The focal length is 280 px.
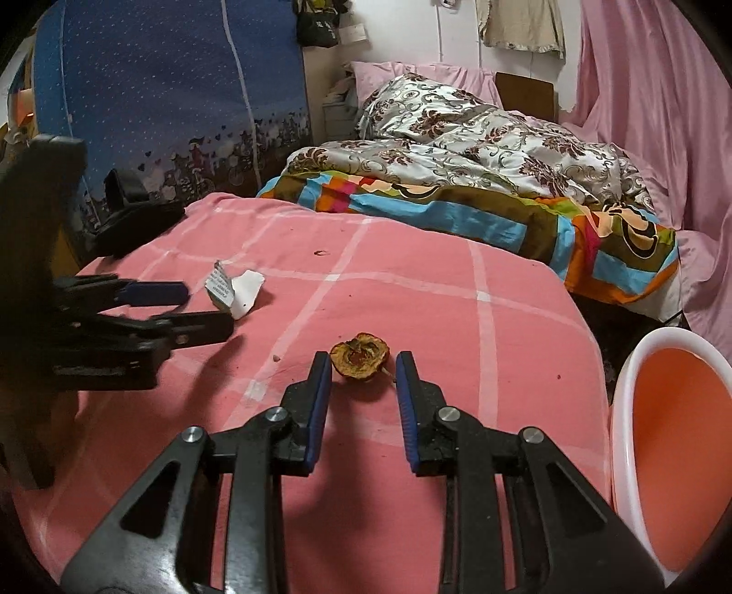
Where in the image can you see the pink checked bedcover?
(458,320)

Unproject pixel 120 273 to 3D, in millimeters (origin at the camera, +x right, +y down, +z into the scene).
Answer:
(-269, -20, 229)

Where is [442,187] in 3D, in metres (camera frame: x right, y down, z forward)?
(0.171, -0.217, 0.545)

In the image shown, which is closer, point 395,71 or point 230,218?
point 230,218

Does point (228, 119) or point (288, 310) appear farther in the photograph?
point (228, 119)

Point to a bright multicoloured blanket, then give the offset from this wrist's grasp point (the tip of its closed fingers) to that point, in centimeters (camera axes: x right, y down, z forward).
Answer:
[435,206], offset (14.9, -20.7, 40.5)

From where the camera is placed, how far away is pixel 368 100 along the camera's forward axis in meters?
1.256

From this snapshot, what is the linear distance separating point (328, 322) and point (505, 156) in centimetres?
75.3

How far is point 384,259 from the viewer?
0.216 metres

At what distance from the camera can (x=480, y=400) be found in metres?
0.117

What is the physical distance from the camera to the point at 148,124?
61.0 cm

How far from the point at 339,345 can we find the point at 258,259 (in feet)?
0.459

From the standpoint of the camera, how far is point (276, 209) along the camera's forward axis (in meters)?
0.334

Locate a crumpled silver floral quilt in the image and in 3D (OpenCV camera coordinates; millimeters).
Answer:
[458,133], at (371, -600, 902)

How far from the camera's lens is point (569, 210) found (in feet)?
1.531

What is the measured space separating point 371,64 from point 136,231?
2.365m

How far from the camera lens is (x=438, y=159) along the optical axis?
2.520 feet

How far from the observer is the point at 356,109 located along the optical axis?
5.862 ft

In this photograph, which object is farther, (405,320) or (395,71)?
(395,71)

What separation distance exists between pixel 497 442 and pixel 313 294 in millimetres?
143
